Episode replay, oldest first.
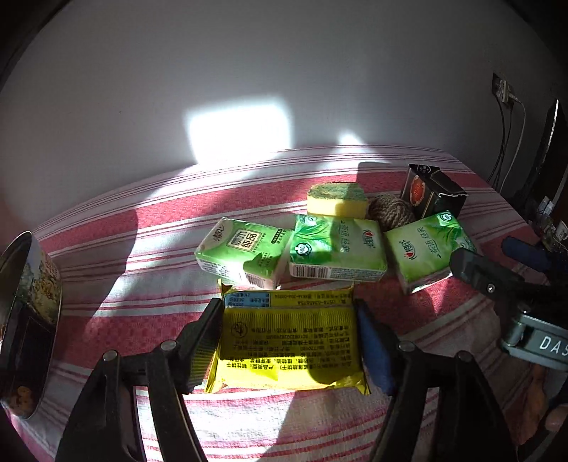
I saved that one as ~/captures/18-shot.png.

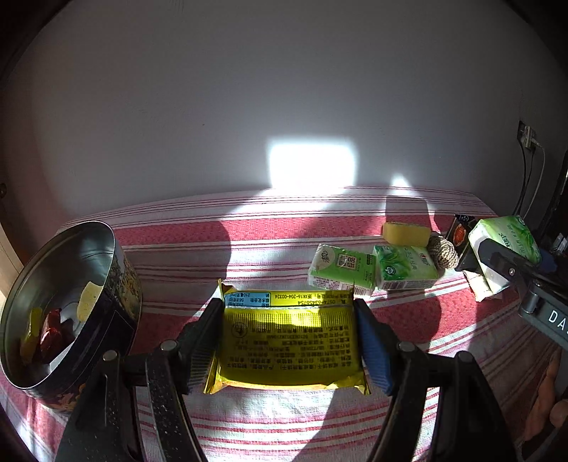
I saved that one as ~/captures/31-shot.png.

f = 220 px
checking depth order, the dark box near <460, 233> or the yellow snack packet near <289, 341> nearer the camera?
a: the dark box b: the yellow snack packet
b
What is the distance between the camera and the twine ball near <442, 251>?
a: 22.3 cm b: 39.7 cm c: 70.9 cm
a
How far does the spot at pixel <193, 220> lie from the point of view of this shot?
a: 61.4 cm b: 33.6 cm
b
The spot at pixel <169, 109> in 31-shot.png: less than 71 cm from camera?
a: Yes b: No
a
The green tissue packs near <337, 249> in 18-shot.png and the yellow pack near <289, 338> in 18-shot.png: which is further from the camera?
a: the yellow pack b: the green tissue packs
b
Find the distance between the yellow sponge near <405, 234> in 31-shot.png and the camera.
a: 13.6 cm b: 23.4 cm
b
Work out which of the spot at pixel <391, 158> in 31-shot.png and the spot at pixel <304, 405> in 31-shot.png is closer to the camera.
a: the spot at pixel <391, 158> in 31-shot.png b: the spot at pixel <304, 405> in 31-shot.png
b
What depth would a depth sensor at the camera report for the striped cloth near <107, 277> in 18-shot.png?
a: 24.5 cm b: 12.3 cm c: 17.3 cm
c
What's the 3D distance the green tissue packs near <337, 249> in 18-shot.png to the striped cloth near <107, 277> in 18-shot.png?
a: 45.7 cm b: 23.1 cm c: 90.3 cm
b
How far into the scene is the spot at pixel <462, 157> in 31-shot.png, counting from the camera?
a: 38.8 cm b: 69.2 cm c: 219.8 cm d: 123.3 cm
a
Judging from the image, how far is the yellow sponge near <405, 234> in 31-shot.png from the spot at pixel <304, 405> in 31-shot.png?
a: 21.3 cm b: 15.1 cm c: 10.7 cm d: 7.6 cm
a
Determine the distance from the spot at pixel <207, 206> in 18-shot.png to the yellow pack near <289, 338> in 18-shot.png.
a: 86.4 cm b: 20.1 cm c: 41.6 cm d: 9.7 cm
b
